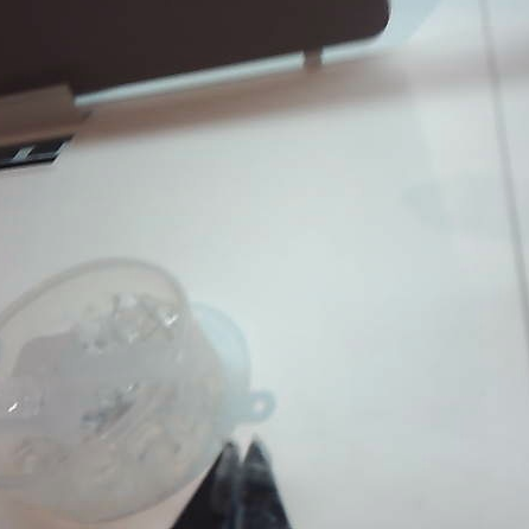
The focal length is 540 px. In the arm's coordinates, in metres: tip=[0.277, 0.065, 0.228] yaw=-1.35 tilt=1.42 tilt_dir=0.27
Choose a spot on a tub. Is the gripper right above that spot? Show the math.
Tub: pixel (87, 399)
Spot straight below the gripper: below the picture
Error right in the picture: about -0.167 m
Error up in the picture: about 0.131 m
Picture right, in the arm's axes = (cos(yaw), sin(yaw)) = (cos(-1.35), sin(-1.35)) = (0.219, -0.976)
Picture up, in the arm's axes = (-sin(yaw), cos(yaw)) = (0.976, 0.219)
Move = error right * picture right + error up * picture up = -0.167 * (0.219, -0.976) + 0.131 * (0.976, 0.219) = (0.091, 0.192) m
Goal = tip + move = (0.277, 0.065) + (0.091, 0.192) = (0.368, 0.257) m
Length of the move = sqrt(0.091^2 + 0.192^2) = 0.212 m
Lined up (within 0.02 m)? 0.212 >= 0.02, so no
